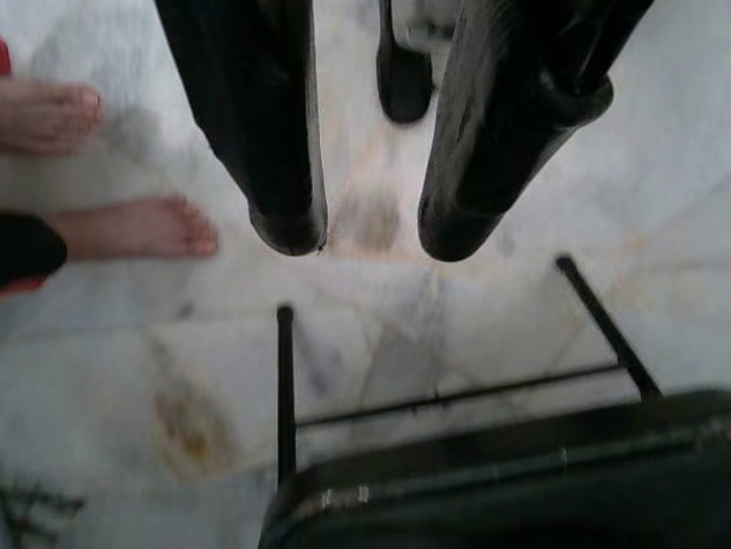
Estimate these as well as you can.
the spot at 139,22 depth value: 61.5 centimeters
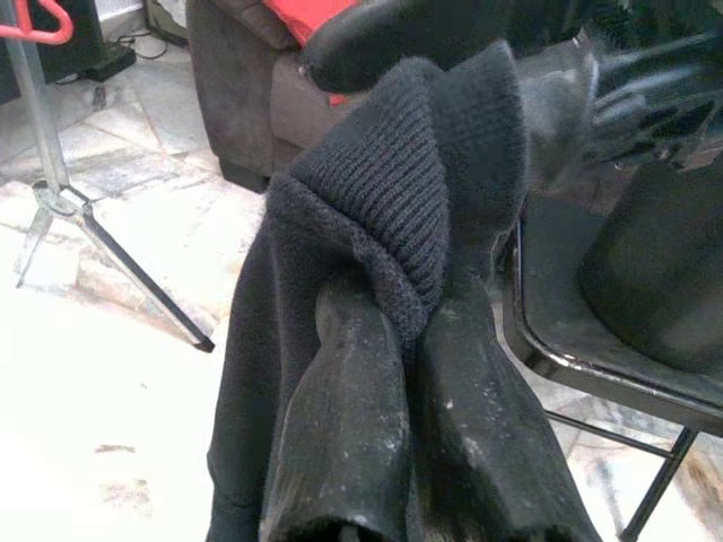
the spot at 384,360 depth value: 6.3 centimeters
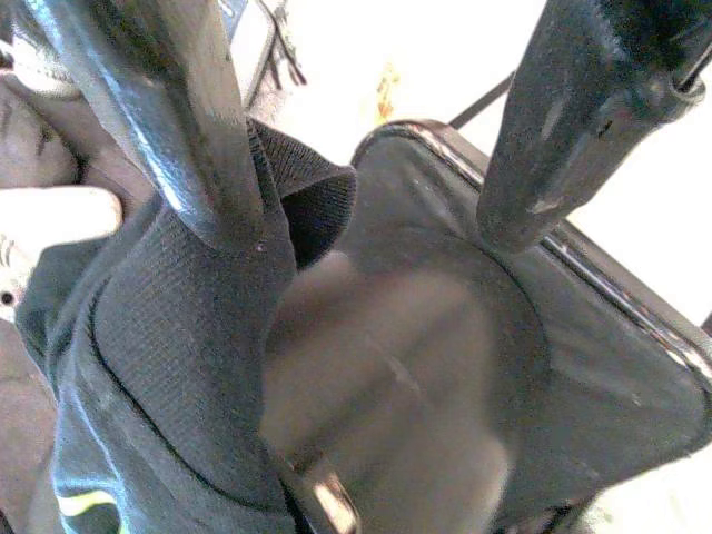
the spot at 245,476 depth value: 10.0 centimeters
